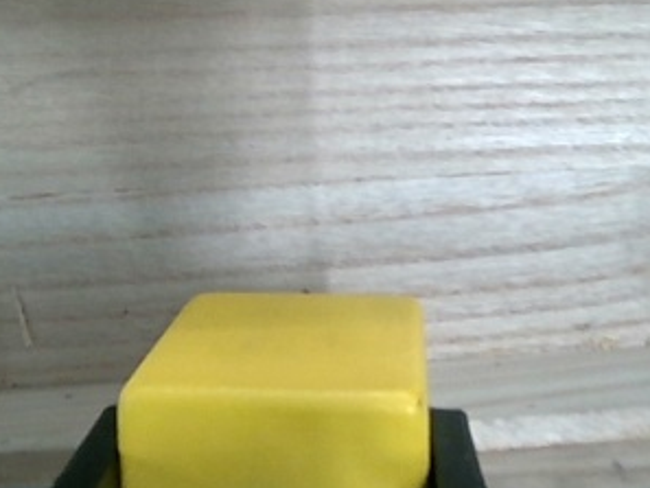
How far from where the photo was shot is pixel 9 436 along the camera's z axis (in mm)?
230

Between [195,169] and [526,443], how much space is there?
0.113 m

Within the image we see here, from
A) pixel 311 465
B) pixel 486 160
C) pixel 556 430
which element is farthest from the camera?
pixel 486 160

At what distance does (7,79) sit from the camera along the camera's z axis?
0.757ft

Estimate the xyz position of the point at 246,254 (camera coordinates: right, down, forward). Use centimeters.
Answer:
(-2.2, 0.3, 24.3)

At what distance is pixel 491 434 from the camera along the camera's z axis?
0.708ft

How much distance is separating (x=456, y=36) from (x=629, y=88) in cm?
5.2

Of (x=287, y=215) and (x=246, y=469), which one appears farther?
(x=287, y=215)

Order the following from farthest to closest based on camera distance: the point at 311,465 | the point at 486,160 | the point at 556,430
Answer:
the point at 486,160
the point at 556,430
the point at 311,465

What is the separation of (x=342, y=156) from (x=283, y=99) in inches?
0.90

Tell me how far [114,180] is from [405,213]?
0.269ft

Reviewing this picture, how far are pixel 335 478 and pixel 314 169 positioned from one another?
11.9 cm

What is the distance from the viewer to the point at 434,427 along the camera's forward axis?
14.9 cm

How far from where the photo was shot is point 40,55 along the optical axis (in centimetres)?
22.9

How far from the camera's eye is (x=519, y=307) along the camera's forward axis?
248mm

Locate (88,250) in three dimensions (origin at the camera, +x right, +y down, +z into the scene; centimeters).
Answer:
(-6.7, 0.1, 24.2)

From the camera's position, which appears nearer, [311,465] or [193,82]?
[311,465]

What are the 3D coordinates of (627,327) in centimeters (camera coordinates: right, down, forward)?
(8.9, 2.4, 25.1)

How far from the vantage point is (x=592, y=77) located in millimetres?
232

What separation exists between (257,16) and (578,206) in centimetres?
10.6

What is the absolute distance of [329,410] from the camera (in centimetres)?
13.0

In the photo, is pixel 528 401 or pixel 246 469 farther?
pixel 528 401

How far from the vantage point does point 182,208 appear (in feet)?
0.786
